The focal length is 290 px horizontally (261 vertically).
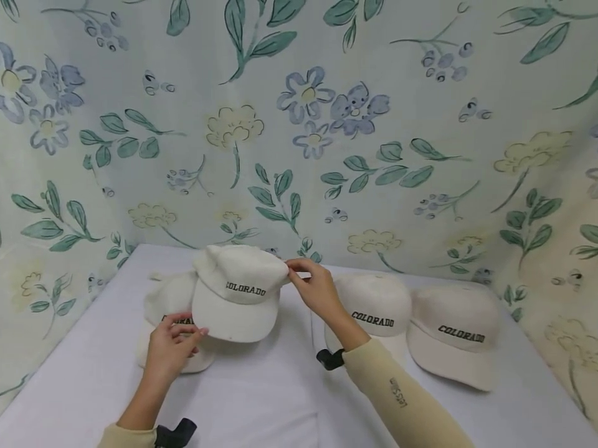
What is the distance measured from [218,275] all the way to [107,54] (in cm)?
51.1

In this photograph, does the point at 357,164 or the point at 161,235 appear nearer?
the point at 357,164

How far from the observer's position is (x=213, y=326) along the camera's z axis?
52.4 centimetres

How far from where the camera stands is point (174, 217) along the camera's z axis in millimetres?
744

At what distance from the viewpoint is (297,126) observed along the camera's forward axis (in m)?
0.607

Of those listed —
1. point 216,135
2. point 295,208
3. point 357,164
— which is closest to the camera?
point 216,135

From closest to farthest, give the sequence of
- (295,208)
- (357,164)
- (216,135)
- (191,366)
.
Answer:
(191,366) < (216,135) < (357,164) < (295,208)

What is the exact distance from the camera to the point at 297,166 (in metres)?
0.663

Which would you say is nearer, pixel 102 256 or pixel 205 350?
pixel 205 350

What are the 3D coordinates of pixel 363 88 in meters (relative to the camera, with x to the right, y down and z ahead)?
(0.116, -0.276, 0.558)

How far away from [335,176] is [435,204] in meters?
0.250

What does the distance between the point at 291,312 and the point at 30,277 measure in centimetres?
52.8

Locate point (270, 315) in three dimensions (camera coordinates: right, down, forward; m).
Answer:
(-0.057, 0.203, 0.578)

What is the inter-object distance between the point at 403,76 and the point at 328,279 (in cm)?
42.5

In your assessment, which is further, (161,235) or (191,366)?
(161,235)

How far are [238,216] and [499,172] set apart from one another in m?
0.581

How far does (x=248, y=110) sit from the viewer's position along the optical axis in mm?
573

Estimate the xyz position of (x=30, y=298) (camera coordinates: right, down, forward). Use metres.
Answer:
(-0.479, 0.149, 0.463)

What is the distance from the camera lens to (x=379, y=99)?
0.571 m

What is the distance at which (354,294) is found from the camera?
2.167 ft

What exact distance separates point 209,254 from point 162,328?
0.177 meters

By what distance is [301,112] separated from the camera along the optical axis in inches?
23.19

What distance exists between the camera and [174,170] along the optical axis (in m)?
0.645
